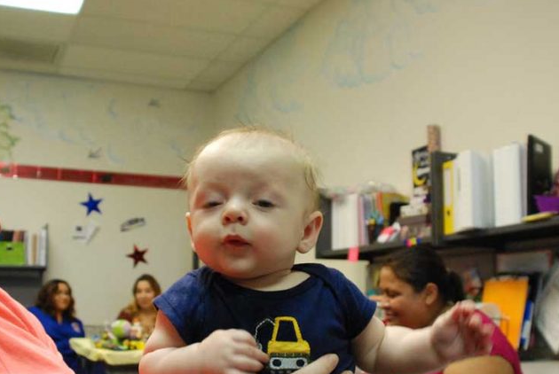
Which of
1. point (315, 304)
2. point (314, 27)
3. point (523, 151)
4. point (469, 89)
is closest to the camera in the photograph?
point (315, 304)

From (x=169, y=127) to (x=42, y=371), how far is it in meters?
6.44

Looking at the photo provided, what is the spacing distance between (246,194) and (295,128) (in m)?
4.56

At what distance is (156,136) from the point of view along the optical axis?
7.22 meters

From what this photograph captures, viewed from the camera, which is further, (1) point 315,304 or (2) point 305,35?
(2) point 305,35

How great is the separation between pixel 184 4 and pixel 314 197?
4.29m

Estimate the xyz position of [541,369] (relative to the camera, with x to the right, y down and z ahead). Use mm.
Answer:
(1201, 838, 2880)

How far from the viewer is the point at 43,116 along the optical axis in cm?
673

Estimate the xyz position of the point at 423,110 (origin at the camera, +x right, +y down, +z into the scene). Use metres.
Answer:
(0.90, -0.48, 4.01)

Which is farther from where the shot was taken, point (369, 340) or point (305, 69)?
point (305, 69)

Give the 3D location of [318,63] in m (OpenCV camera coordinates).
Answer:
(0.32, -1.00, 5.19)

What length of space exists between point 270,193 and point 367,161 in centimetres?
358

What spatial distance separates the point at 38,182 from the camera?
6599 mm

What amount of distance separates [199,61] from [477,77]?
3479 mm

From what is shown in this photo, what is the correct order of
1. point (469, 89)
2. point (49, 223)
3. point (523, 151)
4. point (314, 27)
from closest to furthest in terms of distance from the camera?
point (523, 151) < point (469, 89) < point (314, 27) < point (49, 223)

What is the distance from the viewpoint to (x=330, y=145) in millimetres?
5016

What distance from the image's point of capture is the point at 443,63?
3.86 metres

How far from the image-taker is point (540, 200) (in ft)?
9.39

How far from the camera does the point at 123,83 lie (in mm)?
7066

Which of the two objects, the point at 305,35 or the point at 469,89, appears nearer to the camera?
the point at 469,89

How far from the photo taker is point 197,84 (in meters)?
7.17

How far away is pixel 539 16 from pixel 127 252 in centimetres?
497

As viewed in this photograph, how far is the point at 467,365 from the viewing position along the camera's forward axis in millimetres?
2407
